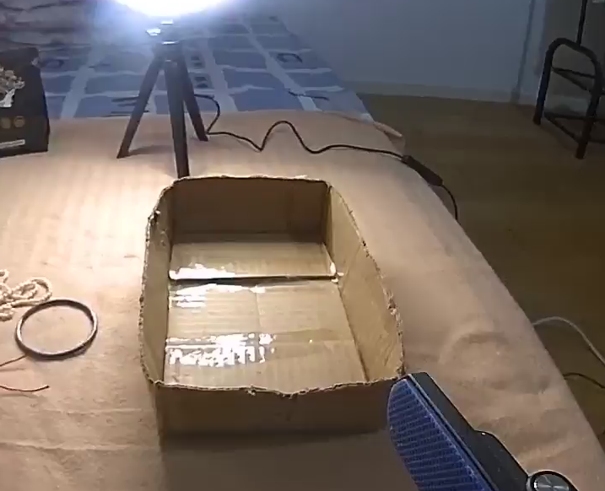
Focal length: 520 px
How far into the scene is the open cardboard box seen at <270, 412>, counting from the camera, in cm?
The depth is 31.3 cm.
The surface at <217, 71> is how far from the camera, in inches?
The depth is 42.3 in.
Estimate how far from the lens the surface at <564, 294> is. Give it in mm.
I'd say 1072 mm.
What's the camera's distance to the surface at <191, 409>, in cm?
The surface at <191, 409> sits about 30.5 cm away.
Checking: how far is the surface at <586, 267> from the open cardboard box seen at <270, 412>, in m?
The distance is about 1.134 m.
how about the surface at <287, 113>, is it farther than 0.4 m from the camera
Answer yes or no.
Yes.
